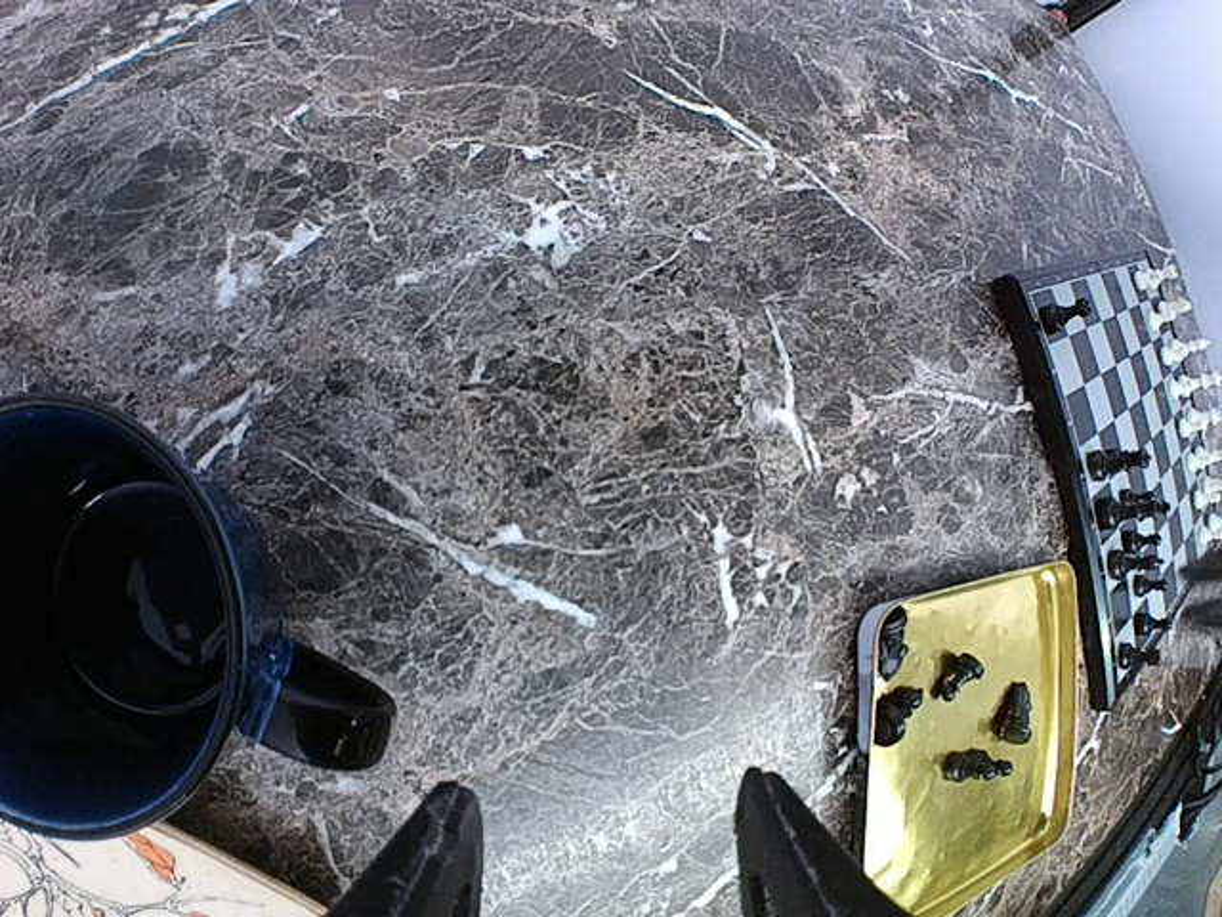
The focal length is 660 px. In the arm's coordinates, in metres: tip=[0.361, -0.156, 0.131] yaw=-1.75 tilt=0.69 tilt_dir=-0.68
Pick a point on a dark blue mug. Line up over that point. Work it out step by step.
Dark blue mug: at (146, 648)
Going straight down, the gripper lands at: (473, 690)
Gap right in the picture ≈ -0.106 m
Gap up in the picture ≈ 0.011 m
Picture right, in the arm's axes = (cos(yaw), sin(yaw)) = (cos(-1.75), sin(-1.75)) = (-0.178, -0.984)
Picture up, in the arm's axes = (-sin(yaw), cos(yaw)) = (0.984, -0.178)
Move = gap right × picture right + gap up × picture up = -0.106 × (-0.178, -0.984) + 0.011 × (0.984, -0.178) = (0.030, 0.102) m
New position = tip + move = (0.361, -0.156) + (0.030, 0.102) = (0.391, -0.054) m
Length of the move = √(0.030² + 0.102²) = 0.106 m
Lined up already (within 0.02 m)? 0.106 ≥ 0.02, so no
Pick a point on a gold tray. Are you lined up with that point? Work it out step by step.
Gold tray: at (944, 839)
Going straight down, the gripper lands at: (473, 690)
Gap right in the picture ≈ 0.227 m
Gap up in the picture ≈ -0.109 m
Picture right, in the arm's axes = (cos(yaw), sin(yaw)) = (cos(-1.75), sin(-1.75)) = (-0.178, -0.984)
Picture up, in the arm's axes = (-sin(yaw), cos(yaw)) = (0.984, -0.178)
Move = gap right × picture right + gap up × picture up = 0.227 × (-0.178, -0.984) + (-0.109) × (0.984, -0.178) = (-0.148, -0.204) m
New position = tip + move = (0.361, -0.156) + (-0.148, -0.204) = (0.213, -0.360) m
Length of the move = √((-0.148)² + (-0.204)²) = 0.252 m
Lined up (within 0.02 m)? 0.252 ≥ 0.02, so no
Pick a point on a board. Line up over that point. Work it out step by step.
Board: at (1096, 377)
Going straight down, the gripper lands at: (473, 690)
Gap right in the picture ≈ 0.380 m
Gap up in the picture ≈ 0.141 m
Picture right, in the arm's axes = (cos(yaw), sin(yaw)) = (cos(-1.75), sin(-1.75)) = (-0.178, -0.984)
Picture up, in the arm's axes = (-sin(yaw), cos(yaw)) = (0.984, -0.178)
Move = gap right × picture right + gap up × picture up = 0.380 × (-0.178, -0.984) + 0.141 × (0.984, -0.178) = (0.071, -0.399) m
New position = tip + move = (0.361, -0.156) + (0.071, -0.399) = (0.432, -0.555) m
Length of the move = √(0.071² + (-0.399)²) = 0.405 m
Lined up already (within 0.02 m)? 0.405 ≥ 0.02, so no
